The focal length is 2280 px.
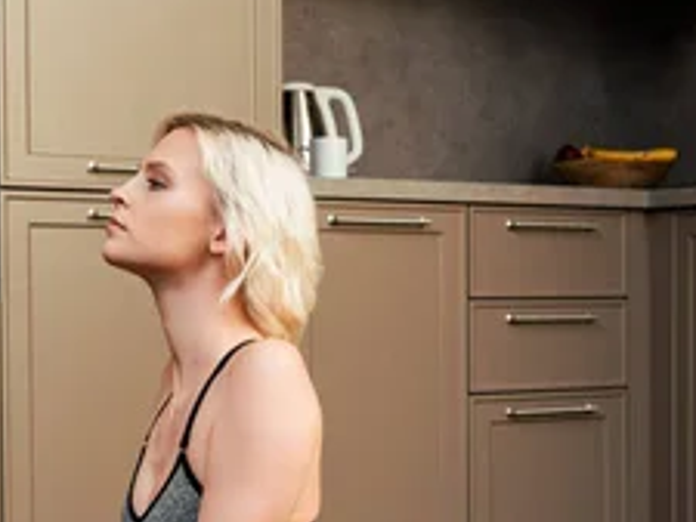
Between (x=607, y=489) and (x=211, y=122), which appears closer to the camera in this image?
(x=211, y=122)

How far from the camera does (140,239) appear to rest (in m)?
2.52

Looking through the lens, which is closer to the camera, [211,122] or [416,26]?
[211,122]

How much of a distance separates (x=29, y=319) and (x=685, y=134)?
7.07 ft

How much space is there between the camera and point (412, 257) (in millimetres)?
4750

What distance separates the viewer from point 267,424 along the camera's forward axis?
2417 millimetres

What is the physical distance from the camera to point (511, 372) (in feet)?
16.1

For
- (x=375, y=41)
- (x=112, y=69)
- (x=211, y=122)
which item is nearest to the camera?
(x=211, y=122)

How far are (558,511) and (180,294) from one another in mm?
2566

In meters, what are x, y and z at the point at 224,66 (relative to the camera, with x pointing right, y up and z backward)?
(-0.24, 0.38, -4.46)

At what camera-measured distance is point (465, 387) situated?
4842mm

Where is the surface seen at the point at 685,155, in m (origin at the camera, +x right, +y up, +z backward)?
(0.85, 0.27, -5.74)

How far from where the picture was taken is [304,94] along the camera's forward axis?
4.93 metres

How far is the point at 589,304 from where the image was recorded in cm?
505

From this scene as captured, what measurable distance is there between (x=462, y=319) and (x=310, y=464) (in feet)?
7.74

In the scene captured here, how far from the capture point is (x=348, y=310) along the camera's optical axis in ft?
15.3

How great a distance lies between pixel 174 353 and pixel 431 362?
220cm

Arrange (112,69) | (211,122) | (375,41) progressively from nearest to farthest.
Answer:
(211,122) → (112,69) → (375,41)

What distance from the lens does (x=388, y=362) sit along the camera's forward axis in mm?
4715

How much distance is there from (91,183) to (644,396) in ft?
4.92

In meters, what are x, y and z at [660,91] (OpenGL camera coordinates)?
(0.80, 0.43, -5.82)

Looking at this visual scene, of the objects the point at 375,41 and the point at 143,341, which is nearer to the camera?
the point at 143,341

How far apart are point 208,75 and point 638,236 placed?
119 cm
